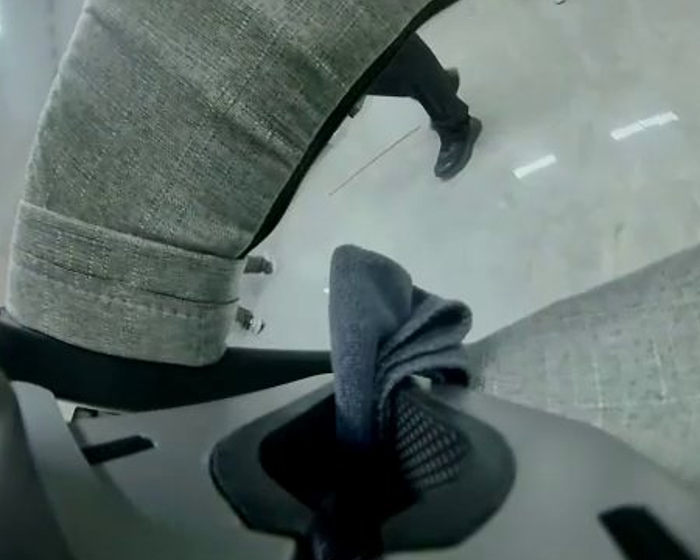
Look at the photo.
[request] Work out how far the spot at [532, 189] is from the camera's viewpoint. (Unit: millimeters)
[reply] ~519mm
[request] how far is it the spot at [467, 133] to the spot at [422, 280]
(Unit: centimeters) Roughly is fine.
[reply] ~63cm
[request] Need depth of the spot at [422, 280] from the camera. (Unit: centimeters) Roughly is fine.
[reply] ~75cm
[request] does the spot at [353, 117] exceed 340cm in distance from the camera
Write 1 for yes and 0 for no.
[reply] 0
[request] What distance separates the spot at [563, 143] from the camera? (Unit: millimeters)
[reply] ~458mm
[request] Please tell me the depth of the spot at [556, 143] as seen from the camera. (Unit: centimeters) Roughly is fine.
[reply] ~48cm
